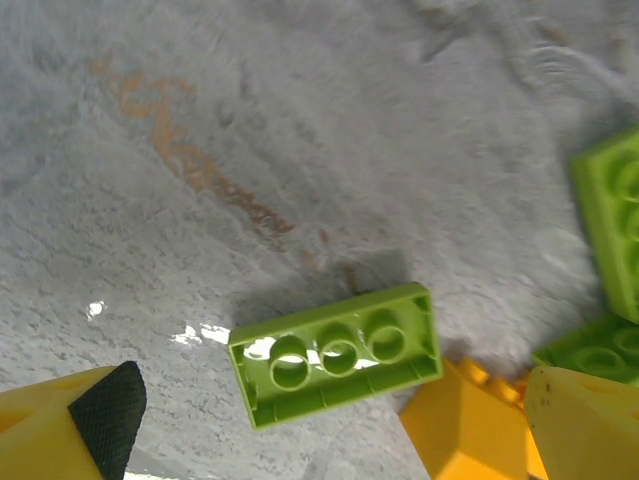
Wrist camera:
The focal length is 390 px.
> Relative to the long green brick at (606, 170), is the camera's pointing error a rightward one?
No
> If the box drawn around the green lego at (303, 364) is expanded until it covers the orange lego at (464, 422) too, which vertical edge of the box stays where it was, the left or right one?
Left
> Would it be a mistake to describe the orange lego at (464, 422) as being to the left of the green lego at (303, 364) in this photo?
Yes
